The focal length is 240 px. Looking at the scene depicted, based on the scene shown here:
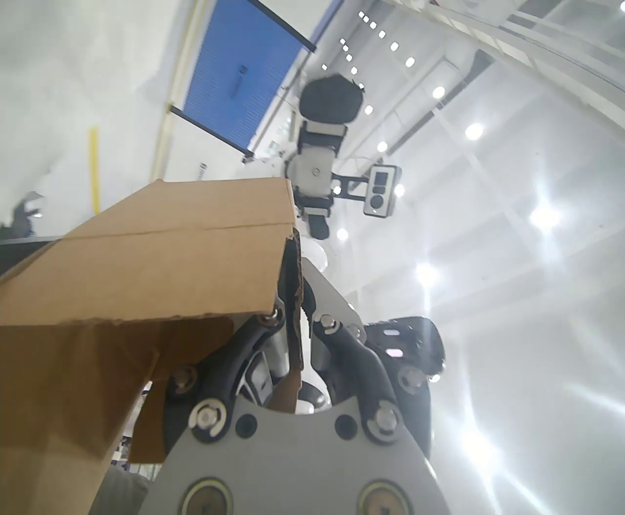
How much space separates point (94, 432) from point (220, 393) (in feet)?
0.23

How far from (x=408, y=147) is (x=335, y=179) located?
579.9cm

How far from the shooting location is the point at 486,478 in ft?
10.02

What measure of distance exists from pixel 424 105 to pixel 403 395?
6375 mm

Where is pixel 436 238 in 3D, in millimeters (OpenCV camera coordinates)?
(2671, -458, 4459)

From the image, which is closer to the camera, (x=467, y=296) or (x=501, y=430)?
(x=501, y=430)

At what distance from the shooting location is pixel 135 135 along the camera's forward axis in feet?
7.26

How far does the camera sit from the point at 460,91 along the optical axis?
14.356 ft

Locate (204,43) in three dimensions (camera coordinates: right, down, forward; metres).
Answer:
(-0.996, -2.321, 2.335)

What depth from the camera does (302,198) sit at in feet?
0.90

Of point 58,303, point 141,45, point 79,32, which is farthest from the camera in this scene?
point 141,45

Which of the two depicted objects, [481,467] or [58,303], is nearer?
[58,303]

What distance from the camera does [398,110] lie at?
17.189ft

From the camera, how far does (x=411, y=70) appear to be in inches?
194.24

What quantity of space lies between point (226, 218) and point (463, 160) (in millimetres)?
5589

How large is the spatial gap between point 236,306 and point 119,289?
0.04 m

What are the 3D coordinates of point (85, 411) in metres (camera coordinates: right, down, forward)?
(-0.084, 0.059, 0.085)

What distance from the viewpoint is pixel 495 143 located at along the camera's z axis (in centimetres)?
388.8

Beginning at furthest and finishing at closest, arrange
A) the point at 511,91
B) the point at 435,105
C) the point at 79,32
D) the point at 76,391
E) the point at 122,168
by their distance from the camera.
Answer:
the point at 435,105, the point at 511,91, the point at 122,168, the point at 79,32, the point at 76,391

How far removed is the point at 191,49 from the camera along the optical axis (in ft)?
7.79

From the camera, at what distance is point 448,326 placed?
158.65 inches

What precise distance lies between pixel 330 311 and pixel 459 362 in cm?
477.7

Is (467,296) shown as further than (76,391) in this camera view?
Yes
